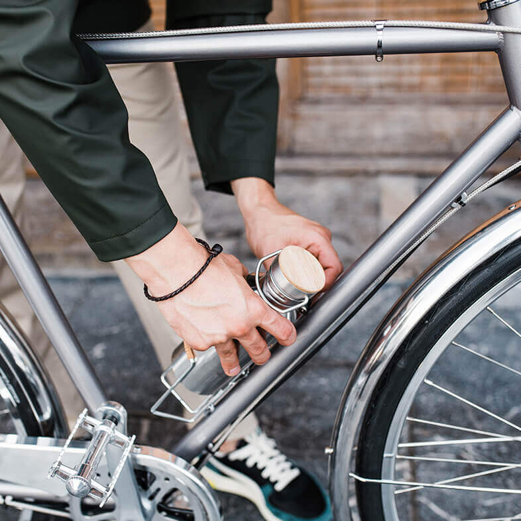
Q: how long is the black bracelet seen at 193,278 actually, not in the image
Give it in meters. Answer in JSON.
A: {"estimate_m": 0.082}
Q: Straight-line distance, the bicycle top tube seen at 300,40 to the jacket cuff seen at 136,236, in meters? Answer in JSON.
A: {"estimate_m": 0.234}
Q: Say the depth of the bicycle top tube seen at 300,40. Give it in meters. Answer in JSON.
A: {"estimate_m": 0.841}
